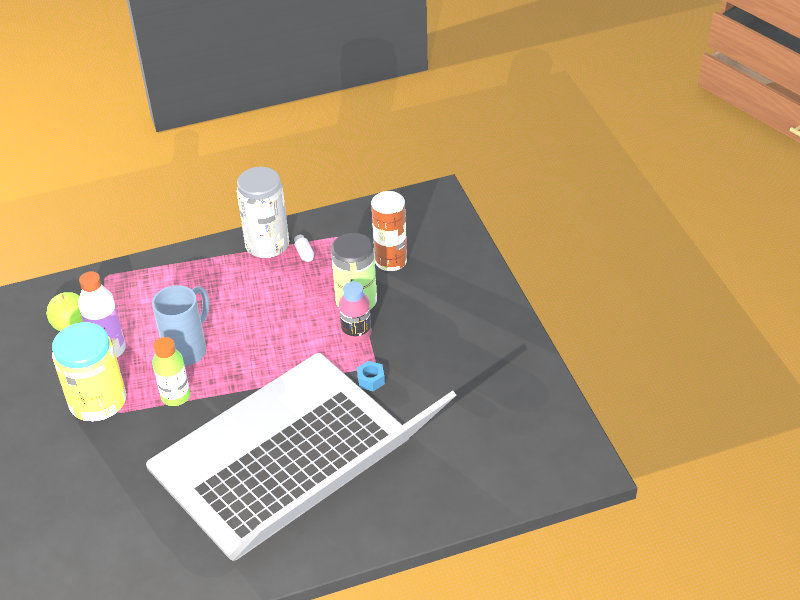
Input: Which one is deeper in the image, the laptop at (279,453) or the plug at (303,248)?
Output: The plug
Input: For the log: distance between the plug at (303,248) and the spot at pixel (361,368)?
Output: ~0.28 m
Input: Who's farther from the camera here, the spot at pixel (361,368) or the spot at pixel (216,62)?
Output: The spot at pixel (216,62)
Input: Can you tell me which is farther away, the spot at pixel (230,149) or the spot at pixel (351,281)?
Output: The spot at pixel (230,149)
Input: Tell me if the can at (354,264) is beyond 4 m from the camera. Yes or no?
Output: No
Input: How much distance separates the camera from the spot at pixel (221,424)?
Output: ~1.90 m
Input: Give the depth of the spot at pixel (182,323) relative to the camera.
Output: ~1.93 m
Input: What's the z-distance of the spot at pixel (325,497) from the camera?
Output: ~1.81 m
